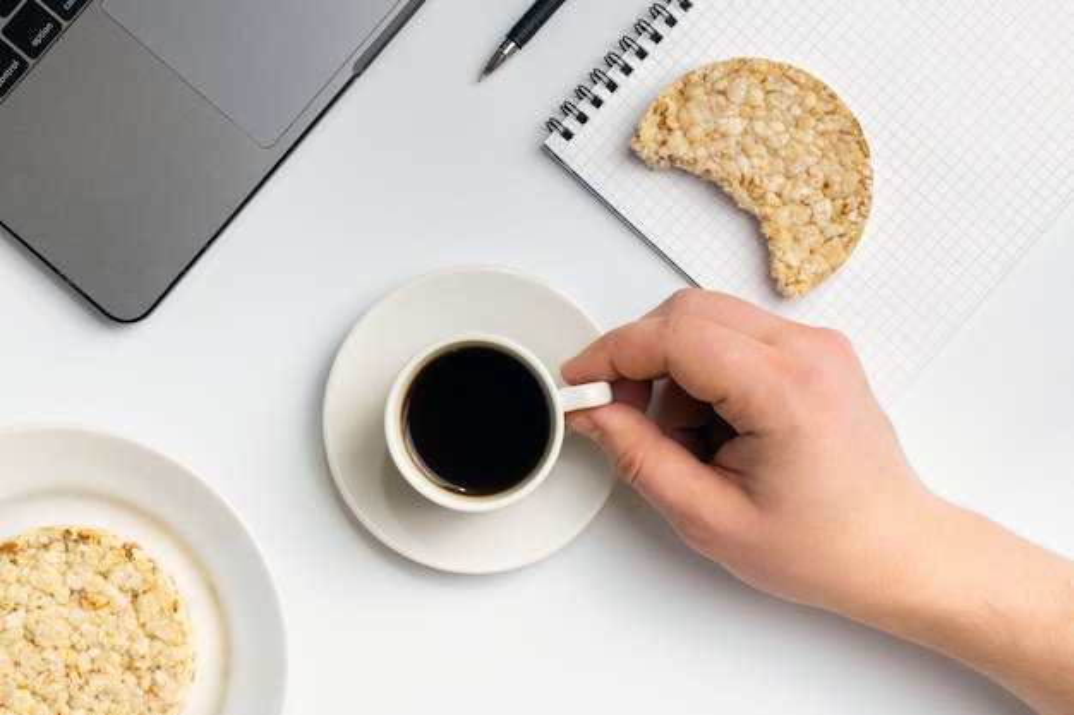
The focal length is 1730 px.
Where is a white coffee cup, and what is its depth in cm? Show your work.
Location: (479, 420)
Opposite edges: (386, 439), (609, 393)
Span in the image = √((609 − 386)² + (439 − 393)²) = 228 px
Real span ≈ 8.6 cm
Depth = focal length × real span / span in the image = 1730 × 8.6 / 228 = 65.3 cm
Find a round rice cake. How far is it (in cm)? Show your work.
Location: (771, 158)
Opposite edges: (681, 78), (858, 240)
Span in the image = √((858 − 681)² + (240 − 78)²) = 240 px
Real span ≈ 9.5 cm
Depth = focal length × real span / span in the image = 1730 × 9.5 / 240 = 68.5 cm
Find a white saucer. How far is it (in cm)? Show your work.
Location: (366, 429)
Opposite edges: (438, 271), (479, 570)
Span in the image = √((479 − 438)² + (570 − 271)²) = 302 px
Real span ≈ 11.7 cm
Depth = focal length × real span / span in the image = 1730 × 11.7 / 302 = 67.0 cm
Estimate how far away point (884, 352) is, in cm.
68.7
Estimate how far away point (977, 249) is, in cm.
69.0
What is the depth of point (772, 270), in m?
0.678
